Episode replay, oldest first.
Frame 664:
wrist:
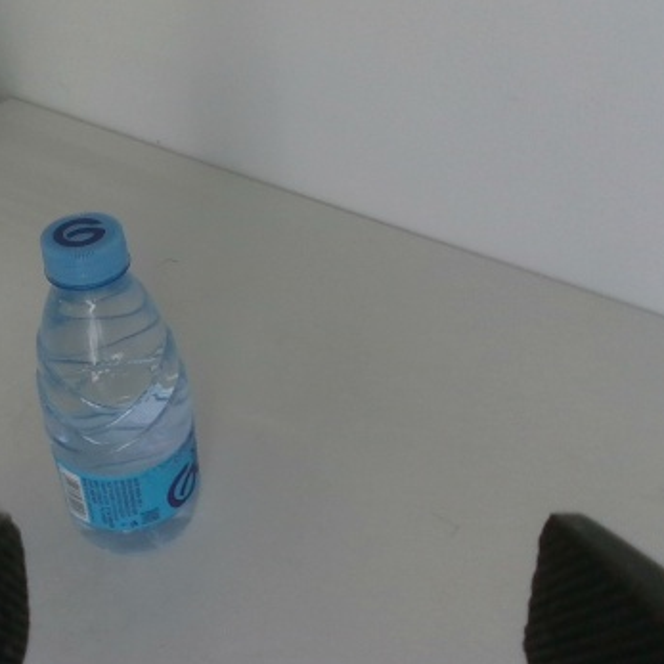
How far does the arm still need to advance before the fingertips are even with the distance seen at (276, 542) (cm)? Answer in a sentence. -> The forward offset of the distance seen at (276, 542) from the gripper's fingertips along the gripper's pointing direction is 24.7 centimeters.
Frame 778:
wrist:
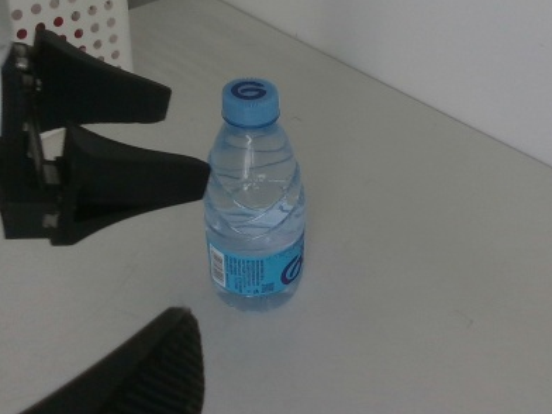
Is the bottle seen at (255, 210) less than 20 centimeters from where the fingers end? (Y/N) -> N
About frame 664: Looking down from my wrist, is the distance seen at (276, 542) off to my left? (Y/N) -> N
